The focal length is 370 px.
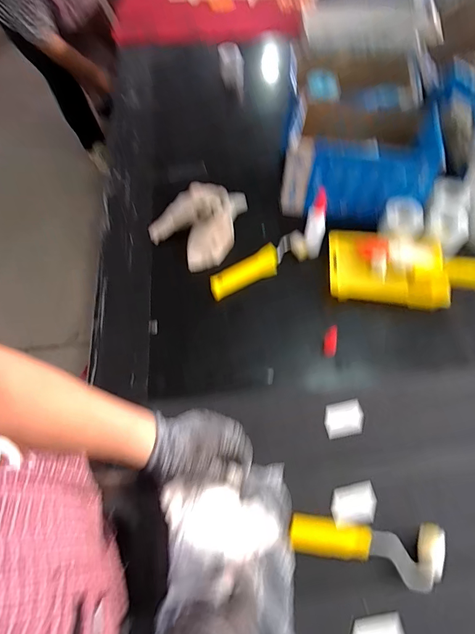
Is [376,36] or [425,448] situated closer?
[425,448]

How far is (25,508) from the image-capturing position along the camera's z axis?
0.244m

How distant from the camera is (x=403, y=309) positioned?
2.122 ft

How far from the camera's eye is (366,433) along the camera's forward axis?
53.8 cm

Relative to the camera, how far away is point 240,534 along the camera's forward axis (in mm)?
472

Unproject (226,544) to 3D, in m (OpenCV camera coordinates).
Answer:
(-0.015, 0.278, 0.464)

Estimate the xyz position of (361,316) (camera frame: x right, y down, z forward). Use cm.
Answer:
(21.8, -0.3, 65.2)

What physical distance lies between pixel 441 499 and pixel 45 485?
45.6 centimetres

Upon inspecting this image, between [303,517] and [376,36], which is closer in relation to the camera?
[303,517]

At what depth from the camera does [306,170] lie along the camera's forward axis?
664mm

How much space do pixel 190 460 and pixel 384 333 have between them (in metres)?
0.385

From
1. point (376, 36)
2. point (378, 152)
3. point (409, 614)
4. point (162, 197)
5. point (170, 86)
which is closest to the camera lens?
point (409, 614)

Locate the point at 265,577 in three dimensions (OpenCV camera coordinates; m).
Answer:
(0.032, 0.299, 0.440)

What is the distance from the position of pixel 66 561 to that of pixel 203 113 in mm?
1158

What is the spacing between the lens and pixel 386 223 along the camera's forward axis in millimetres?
688

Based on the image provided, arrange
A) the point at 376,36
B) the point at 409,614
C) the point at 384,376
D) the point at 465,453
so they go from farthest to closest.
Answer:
the point at 376,36 → the point at 384,376 → the point at 465,453 → the point at 409,614

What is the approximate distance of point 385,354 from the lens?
61.1 cm

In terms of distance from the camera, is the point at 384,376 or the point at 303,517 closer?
the point at 303,517

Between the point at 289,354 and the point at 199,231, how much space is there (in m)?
0.292

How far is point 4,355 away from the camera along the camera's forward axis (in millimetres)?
355

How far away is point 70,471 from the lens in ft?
0.942

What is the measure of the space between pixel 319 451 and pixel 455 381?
23.5 centimetres

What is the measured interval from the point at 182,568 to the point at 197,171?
782mm
